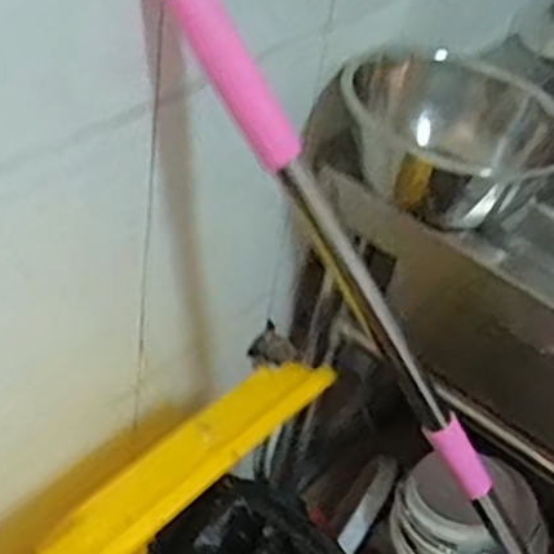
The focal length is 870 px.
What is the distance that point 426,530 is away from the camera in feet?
3.398

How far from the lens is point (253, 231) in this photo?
0.911 m

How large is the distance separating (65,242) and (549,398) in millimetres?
471

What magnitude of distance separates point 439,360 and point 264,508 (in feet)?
0.817

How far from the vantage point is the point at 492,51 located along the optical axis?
3.494 ft

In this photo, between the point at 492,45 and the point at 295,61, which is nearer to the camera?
the point at 295,61

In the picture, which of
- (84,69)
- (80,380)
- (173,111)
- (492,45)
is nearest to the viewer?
(84,69)

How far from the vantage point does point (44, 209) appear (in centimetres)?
59.3

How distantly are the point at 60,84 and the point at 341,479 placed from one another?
2.807 ft

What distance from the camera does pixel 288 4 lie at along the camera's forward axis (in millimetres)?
739

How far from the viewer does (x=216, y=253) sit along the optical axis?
3.041 feet

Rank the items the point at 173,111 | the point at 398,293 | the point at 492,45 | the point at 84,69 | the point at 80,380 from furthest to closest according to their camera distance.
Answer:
the point at 492,45 > the point at 398,293 > the point at 80,380 > the point at 173,111 > the point at 84,69

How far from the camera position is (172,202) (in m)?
0.696

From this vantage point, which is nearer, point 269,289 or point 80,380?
point 80,380

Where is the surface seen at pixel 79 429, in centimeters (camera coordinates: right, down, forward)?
(-17.5, 13.6, 76.8)

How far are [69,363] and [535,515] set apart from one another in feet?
2.352

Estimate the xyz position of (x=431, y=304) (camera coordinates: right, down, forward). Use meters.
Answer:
(0.155, 0.028, 0.862)

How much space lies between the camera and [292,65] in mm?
776

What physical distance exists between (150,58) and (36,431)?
1.062 feet

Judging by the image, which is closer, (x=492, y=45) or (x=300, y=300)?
(x=300, y=300)

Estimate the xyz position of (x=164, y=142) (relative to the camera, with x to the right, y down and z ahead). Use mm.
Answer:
(-81, -95, 648)

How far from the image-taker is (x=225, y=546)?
35.89 inches

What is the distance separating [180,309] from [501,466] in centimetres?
54.8
